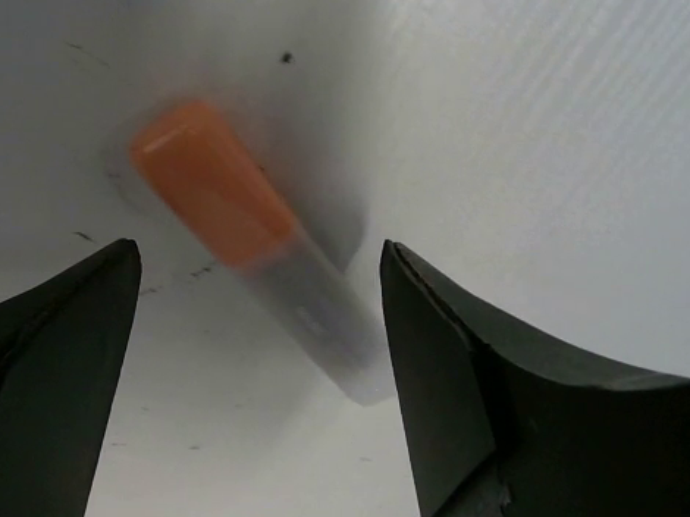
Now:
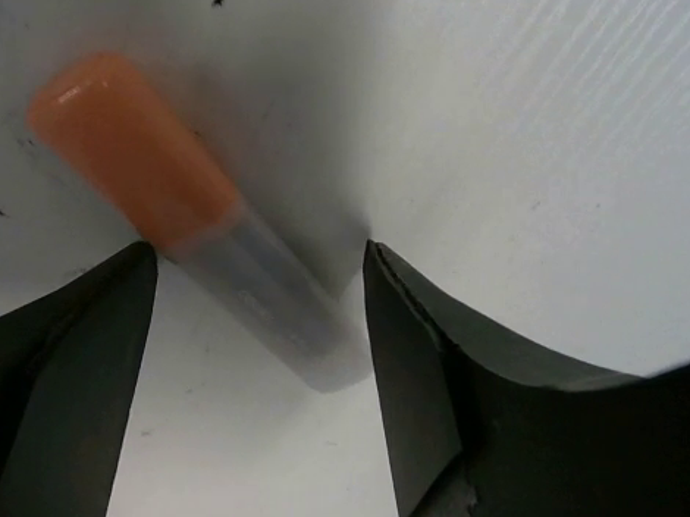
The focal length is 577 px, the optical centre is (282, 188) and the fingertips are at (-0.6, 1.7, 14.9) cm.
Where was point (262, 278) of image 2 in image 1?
[314, 295]
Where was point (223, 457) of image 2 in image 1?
[264, 471]
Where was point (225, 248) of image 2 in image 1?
[284, 267]
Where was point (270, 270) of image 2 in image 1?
[321, 288]
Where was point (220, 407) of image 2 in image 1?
[266, 420]
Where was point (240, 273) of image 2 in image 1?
[294, 291]
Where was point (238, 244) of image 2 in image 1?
[294, 264]
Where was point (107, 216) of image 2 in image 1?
[179, 240]
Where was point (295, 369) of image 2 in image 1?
[339, 382]
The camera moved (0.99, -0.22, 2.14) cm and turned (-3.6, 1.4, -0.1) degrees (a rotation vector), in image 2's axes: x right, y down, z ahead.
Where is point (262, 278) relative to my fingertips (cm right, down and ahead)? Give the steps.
Match in image 1: (314, 295)
Lens distortion: small
Without the rotation = (314, 295) rotated by (3.6, -1.4, 0.1) degrees = (299, 258)
Disparity in x = 299 − 262 = 37 px
Pixels from centre = 299 − 282 = 17 px
Depth = (focal length × move right − pixels from centre × move ahead) / disparity = (577 × 0.99 − 17 × 2.14) / 37 = (571.23 − 36.38) / 37 = 534.85 / 37 = 14.5 cm
Right of the camera = (x − centre x) × depth / focal length = (262 − 282) × 14.5 / 577 = -0.5 cm
Down from the camera = (y − centre y) × depth / focal length = (278 − 188) × 14.5 / 577 = 2.3 cm
From the fingertips = (right, down, depth) − fingertips = (-0.5, 2.3, 14.5) − (-0.6, 1.7, 14.9) = (0.1, 0.6, -0.4) cm
Between the fingers? yes
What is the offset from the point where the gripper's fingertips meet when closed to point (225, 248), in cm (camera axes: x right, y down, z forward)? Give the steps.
Match in image 1: (284, 267)
Lens distortion: small
Without the rotation = (284, 267) rotated by (3.6, -1.4, 0.1) degrees = (270, 230)
Disparity in x = 270 − 225 = 45 px
Pixels from centre = 270 − 282 = -12 px
Depth = (focal length × move right − pixels from centre × move ahead) / disparity = (577 × 0.99 − (-12) × 2.14) / 45 = (571.23 − (-25.68)) / 45 = 596.91 / 45 = 13.3 cm
Right of the camera = (x − centre x) × depth / focal length = (225 − 282) × 13.3 / 577 = -1.3 cm
Down from the camera = (y − centre y) × depth / focal length = (248 − 188) × 13.3 / 577 = 1.4 cm
From the fingertips = (right, down, depth) − fingertips = (-1.3, 1.4, 13.3) − (-0.6, 1.7, 14.9) = (-0.7, -0.3, -1.6) cm
Between the fingers? maybe
